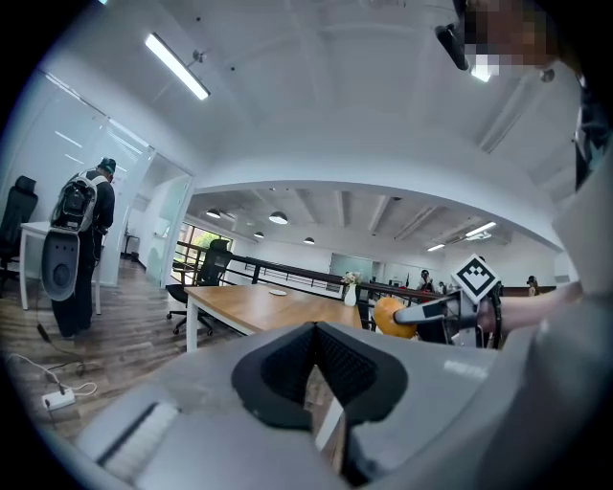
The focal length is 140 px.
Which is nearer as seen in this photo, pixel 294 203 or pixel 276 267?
pixel 276 267

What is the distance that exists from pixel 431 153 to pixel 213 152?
4332 millimetres

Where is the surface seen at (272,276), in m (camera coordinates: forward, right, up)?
(7.943, -2.057, -1.579)

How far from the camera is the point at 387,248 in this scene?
605.9 centimetres

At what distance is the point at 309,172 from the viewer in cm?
188.6

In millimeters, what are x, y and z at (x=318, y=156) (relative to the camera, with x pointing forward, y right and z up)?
(1921, 140, 1356)

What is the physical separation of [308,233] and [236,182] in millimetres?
5061

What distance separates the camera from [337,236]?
6.739m

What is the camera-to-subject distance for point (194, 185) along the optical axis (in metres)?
2.578

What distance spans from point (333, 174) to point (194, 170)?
300.4 centimetres

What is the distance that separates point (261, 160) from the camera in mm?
2232

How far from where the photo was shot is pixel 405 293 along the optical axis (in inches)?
54.35

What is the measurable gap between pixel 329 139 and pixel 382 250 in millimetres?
5429

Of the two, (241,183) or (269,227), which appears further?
(269,227)

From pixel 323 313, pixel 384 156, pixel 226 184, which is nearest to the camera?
pixel 323 313

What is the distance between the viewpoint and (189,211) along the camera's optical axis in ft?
16.052

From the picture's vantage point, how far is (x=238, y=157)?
8.128ft

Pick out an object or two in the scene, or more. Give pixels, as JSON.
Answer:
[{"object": "backpack", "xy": [88, 206]}]
